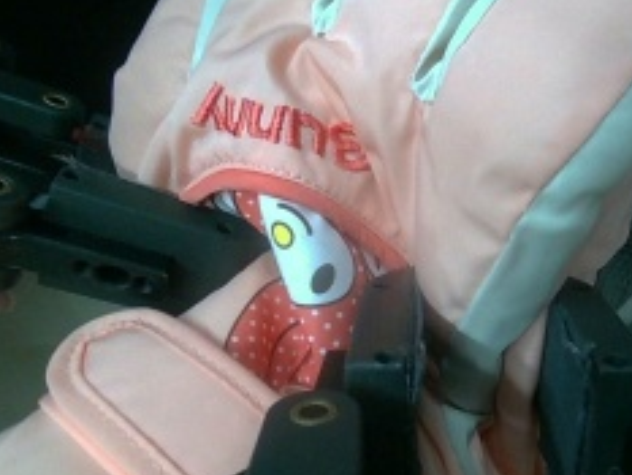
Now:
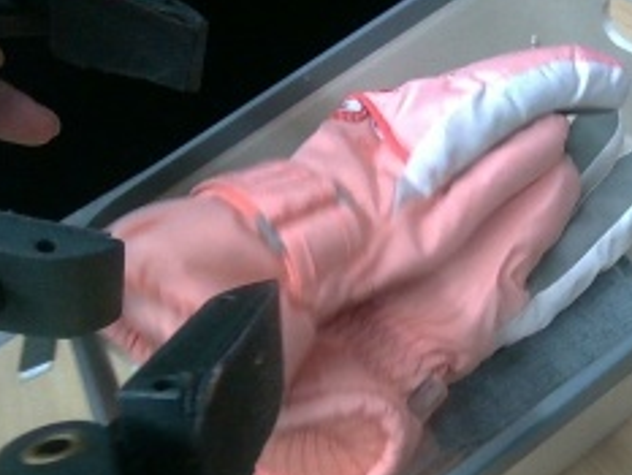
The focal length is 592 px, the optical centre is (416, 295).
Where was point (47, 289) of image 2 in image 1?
moved
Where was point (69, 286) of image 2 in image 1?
moved
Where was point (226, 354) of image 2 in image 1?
on the gripper
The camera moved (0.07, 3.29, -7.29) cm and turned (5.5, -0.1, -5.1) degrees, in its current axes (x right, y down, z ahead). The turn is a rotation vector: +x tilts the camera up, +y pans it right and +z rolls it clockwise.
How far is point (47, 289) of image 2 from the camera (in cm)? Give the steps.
Same point in image 1: it moved, so can't triangulate
Depth ≈ 10.2 cm
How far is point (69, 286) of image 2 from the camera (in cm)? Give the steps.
Same point in image 1: it moved, so can't triangulate
Depth ≈ 10.2 cm
